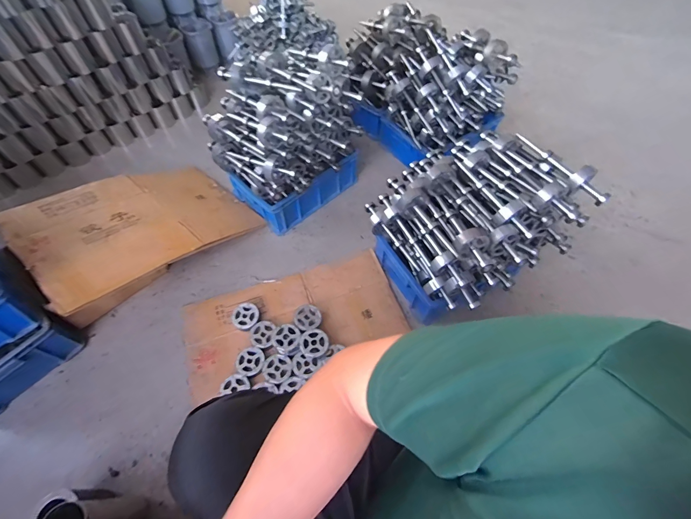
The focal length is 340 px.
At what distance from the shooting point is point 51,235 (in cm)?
94.9

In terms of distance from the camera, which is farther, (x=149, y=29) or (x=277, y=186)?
(x=149, y=29)

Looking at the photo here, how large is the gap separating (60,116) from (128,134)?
0.23 m

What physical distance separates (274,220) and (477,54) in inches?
33.84

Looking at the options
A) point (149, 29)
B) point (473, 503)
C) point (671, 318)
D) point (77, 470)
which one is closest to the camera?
point (473, 503)

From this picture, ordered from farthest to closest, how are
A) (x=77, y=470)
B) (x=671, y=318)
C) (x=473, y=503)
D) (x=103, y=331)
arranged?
(x=671, y=318), (x=103, y=331), (x=77, y=470), (x=473, y=503)

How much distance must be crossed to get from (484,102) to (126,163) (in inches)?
58.47

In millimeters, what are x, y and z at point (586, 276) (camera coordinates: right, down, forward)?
(803, 58, 1134)

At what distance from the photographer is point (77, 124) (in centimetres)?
130.9

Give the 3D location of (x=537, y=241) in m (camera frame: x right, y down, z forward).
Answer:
(0.526, -0.049, 0.934)

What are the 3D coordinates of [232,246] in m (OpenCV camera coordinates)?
(-0.386, -0.045, 1.166)

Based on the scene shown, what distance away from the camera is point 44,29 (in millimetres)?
1086

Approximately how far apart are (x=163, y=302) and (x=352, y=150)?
78.6 cm

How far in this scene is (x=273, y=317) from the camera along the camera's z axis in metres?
1.00

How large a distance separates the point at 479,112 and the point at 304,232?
0.78 metres

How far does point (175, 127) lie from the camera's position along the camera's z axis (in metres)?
1.56

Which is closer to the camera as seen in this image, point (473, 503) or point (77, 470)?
point (473, 503)

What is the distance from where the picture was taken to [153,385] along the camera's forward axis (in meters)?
0.92

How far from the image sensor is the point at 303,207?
118.9 centimetres

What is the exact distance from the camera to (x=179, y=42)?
1.55m

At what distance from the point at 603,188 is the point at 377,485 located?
1.43m

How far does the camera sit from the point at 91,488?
77.9cm

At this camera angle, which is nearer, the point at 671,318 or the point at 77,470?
the point at 77,470
